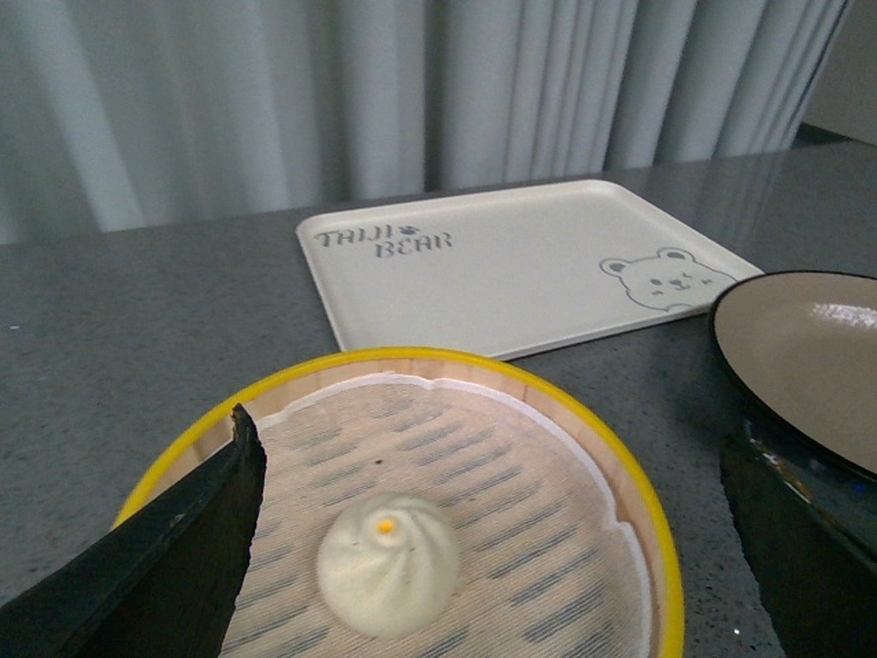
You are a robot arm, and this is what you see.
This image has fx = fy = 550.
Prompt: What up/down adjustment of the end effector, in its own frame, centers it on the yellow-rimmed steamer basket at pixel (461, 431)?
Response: down by 0.13 m

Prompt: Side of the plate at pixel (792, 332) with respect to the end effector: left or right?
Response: right

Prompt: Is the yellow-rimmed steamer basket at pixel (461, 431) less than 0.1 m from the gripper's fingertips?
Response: no

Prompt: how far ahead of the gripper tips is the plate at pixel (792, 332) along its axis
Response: 0.27 m

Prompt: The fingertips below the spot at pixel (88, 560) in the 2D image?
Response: no

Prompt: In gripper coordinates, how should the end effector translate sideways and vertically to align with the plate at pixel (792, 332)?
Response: right by 0.25 m and down by 0.13 m

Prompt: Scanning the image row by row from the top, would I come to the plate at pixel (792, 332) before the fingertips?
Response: yes

